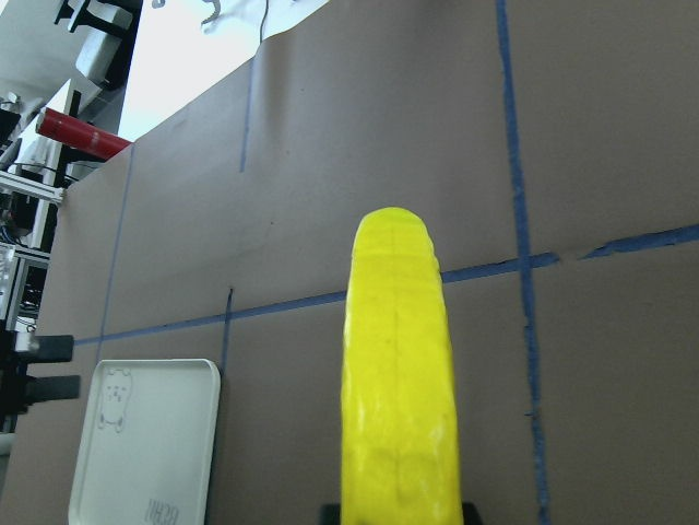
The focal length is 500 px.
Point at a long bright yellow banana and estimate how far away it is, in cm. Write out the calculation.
Position in the image: (395, 371)
Endpoints: (343, 365), (452, 365)
Span in pixels = 452 - 343 = 109 px
Real span ≈ 2.7 cm
Depth = focal length * real span / span in pixels = 500 * 2.7 / 109 = 12.4 cm
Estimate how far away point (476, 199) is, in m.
0.436
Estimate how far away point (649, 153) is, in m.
0.348
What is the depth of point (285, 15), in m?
0.921
